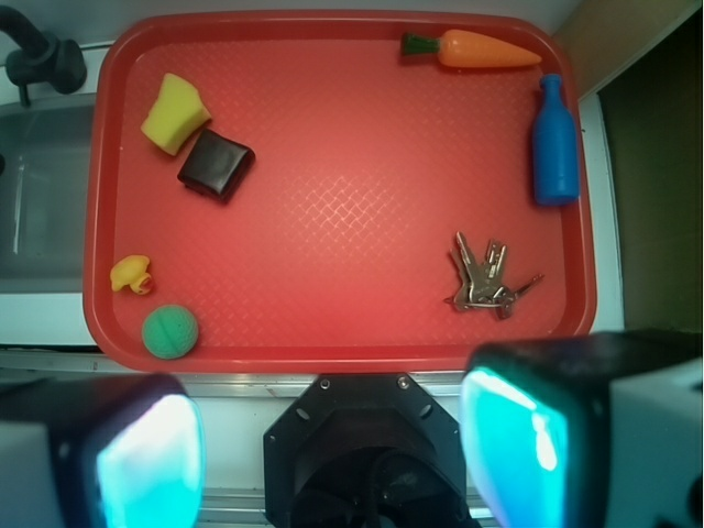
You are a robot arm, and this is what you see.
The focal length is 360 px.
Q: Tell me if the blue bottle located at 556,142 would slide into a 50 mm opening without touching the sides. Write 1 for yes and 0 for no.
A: 1
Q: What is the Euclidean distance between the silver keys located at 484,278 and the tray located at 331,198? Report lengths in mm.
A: 141 mm
